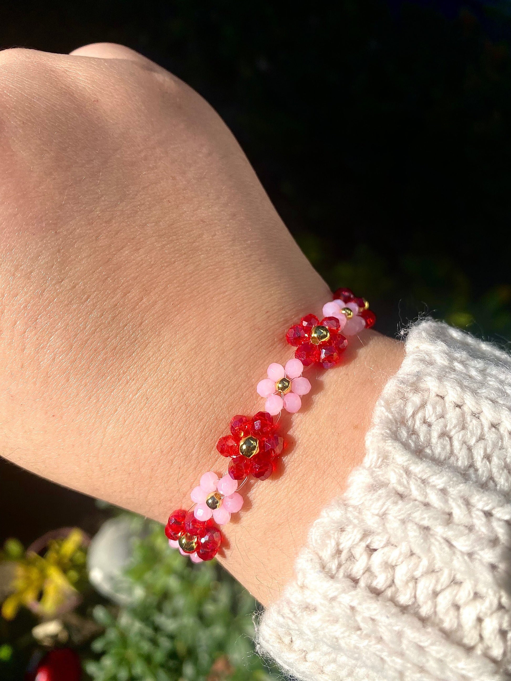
Estimate the true distance between the spot at (36,95) and the pink crystal flower bead at (283,387). Report lengths in inches. A rough figure will do. Leave out the unit.
Answer:
3
The spot at (424,337) and the spot at (83,447): distance? Report lengths in inches. A rough figure will do. Leave out the unit.
Answer:
3
what depth is the pink crystal flower bead at (283,387) at
Report lengths in inches. A rough figure will do. Leave out the unit.
Answer:
5
Estimate the camera's range to the red crystal flower bead at (251,446). Report lengths in inches. A rough figure will do. Leave out the unit.
Answer:
5
